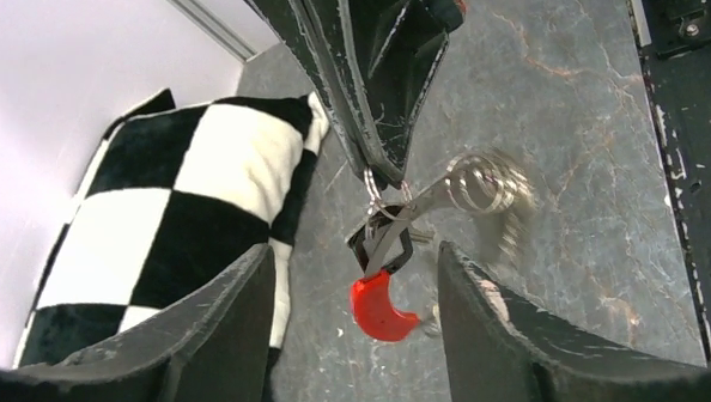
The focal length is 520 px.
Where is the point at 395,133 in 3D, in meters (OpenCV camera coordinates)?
(0.014, -0.024, 0.180)

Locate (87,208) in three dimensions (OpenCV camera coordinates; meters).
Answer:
(-0.343, 0.010, 0.665)

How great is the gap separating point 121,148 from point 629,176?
2.040 feet

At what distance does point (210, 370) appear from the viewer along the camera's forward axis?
7.8 cm

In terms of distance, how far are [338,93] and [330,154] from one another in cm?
58.2

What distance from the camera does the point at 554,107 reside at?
0.552 meters

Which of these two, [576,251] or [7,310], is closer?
[576,251]

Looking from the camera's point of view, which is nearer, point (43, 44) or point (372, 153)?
point (372, 153)

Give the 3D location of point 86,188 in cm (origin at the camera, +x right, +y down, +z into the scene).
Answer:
(-36.9, -1.7, 71.1)

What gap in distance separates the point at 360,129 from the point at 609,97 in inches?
17.18

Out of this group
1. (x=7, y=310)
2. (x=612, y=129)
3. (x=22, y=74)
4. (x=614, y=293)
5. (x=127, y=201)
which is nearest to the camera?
(x=614, y=293)

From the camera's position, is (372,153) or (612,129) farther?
(612,129)

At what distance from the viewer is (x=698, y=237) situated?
40.9 centimetres

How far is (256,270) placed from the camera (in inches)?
4.74

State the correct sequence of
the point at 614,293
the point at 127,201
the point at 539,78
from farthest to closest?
the point at 127,201 > the point at 539,78 > the point at 614,293

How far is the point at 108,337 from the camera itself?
0.536 metres

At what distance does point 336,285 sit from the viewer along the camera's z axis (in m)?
0.631

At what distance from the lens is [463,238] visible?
54.7 cm

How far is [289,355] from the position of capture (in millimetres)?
624

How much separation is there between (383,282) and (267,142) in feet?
1.767

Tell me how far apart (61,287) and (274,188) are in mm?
276

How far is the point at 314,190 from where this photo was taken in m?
0.740

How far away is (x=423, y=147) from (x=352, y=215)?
0.410 feet
